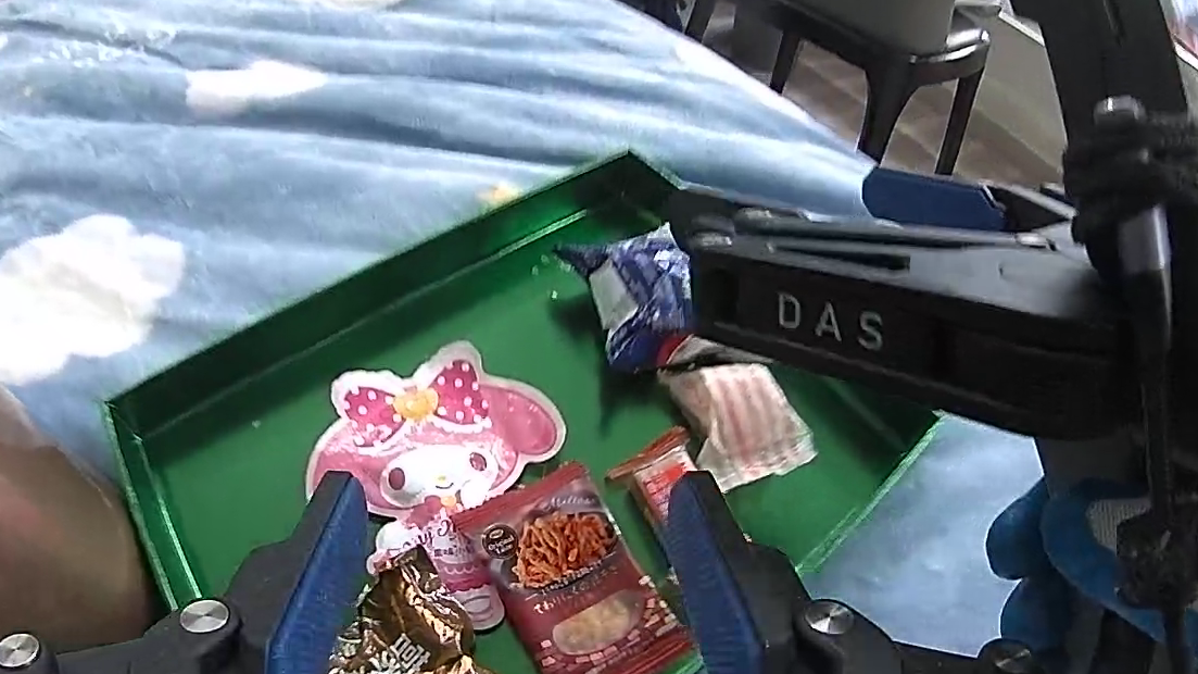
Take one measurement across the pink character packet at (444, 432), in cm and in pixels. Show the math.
Real size: about 10.7 cm
Opposite edges: (305, 470), (553, 403)
Apparent size = sqrt((553 - 305)^2 + (470 - 403)^2) = 257 px
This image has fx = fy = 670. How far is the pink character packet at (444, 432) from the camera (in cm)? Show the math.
Depth = focal length * real size / apparent size = 670 * 10.7 / 257 = 27.9 cm
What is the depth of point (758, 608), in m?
0.09
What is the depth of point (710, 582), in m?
0.10
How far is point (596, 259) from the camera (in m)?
0.30
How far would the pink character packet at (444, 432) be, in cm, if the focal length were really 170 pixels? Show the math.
Depth = focal length * real size / apparent size = 170 * 10.7 / 257 = 7.1 cm
